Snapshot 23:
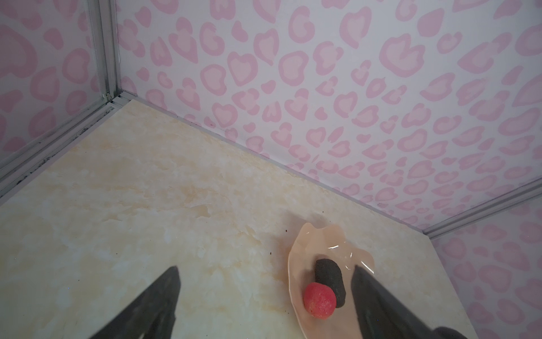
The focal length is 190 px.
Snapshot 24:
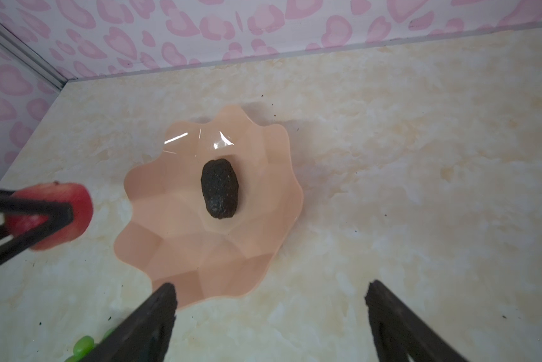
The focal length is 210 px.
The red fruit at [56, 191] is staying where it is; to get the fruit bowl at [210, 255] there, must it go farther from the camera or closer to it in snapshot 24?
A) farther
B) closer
B
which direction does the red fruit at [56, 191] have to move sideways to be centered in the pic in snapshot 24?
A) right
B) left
A
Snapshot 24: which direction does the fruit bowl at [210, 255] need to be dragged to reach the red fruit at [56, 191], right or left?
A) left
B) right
A
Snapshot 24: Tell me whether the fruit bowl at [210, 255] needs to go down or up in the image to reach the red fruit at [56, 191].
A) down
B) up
B
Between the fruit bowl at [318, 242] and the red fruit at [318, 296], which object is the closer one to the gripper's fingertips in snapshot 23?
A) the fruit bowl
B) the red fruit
B
